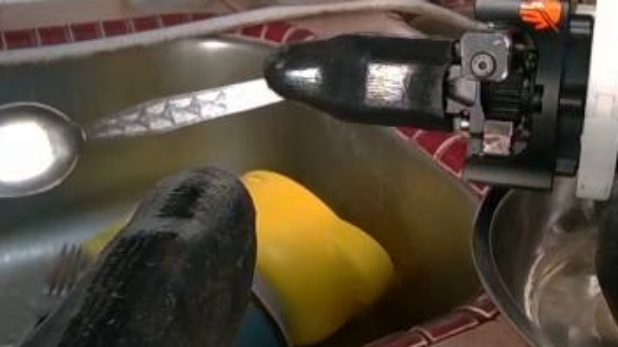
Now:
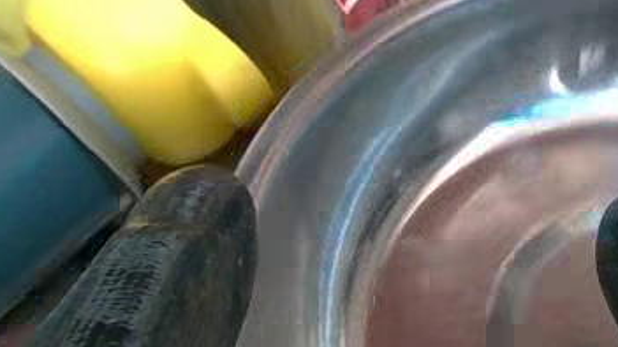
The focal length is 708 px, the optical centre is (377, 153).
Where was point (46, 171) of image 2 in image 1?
[238, 329]
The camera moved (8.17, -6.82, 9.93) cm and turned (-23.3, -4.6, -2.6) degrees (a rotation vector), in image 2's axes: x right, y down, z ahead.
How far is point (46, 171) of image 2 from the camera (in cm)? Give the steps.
Same point in image 1: (238, 329)
Lens distortion: small
With the camera's turn undone = (238, 329) rotated by (23.3, 4.6, 2.6) degrees = (297, 31)
Parallax in x = 297 - 46 = 251 px
Pixels from centre = 297 - 377 = -80 px
Depth = (focal length * move right - pixels from centre * move ahead) / parallax = (708 * 8.17 - (-80) * 9.93) / 251 = (5784.36 - (-794.4)) / 251 = 6578.76 / 251 = 26.2 cm
